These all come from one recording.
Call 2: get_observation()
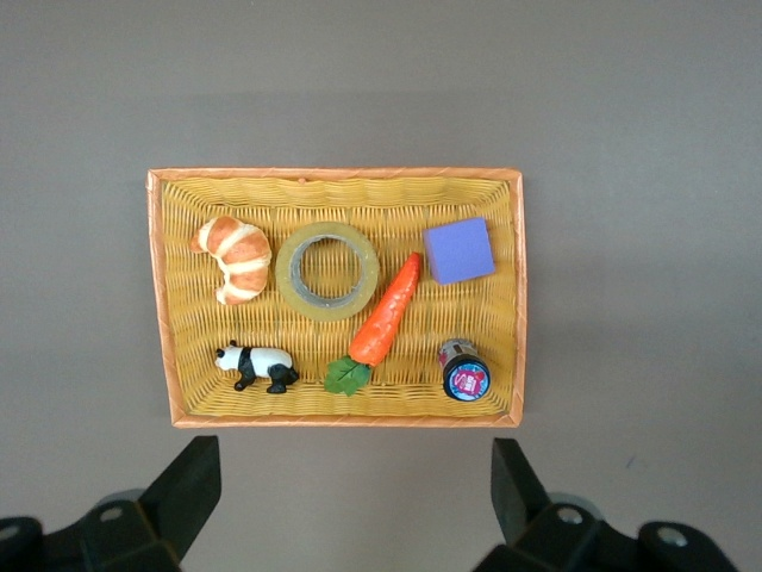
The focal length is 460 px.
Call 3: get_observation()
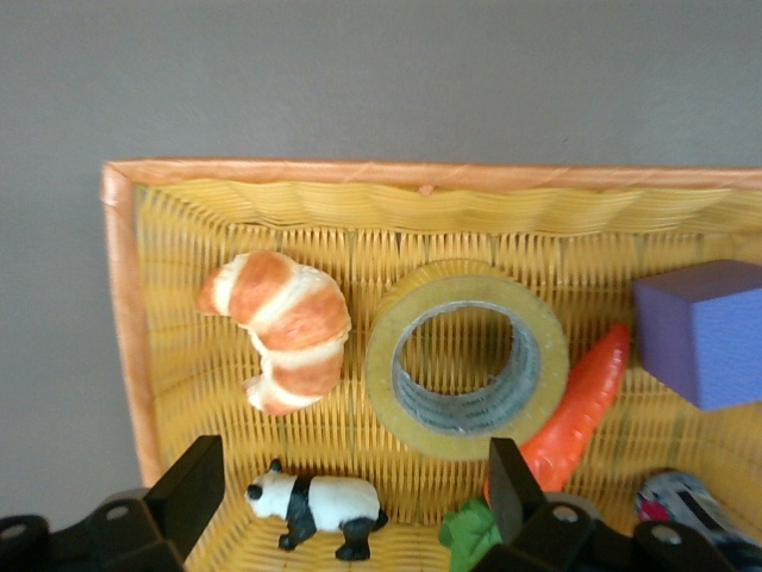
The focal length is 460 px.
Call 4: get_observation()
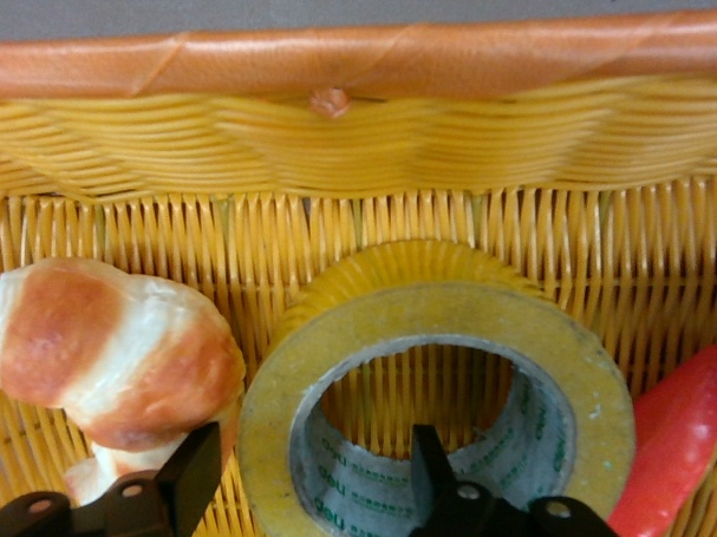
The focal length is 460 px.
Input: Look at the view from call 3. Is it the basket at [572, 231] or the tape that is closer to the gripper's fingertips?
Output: the tape
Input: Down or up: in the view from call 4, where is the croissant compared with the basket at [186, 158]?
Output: down
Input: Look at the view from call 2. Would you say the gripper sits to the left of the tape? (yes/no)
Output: no
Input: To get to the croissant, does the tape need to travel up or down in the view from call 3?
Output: up
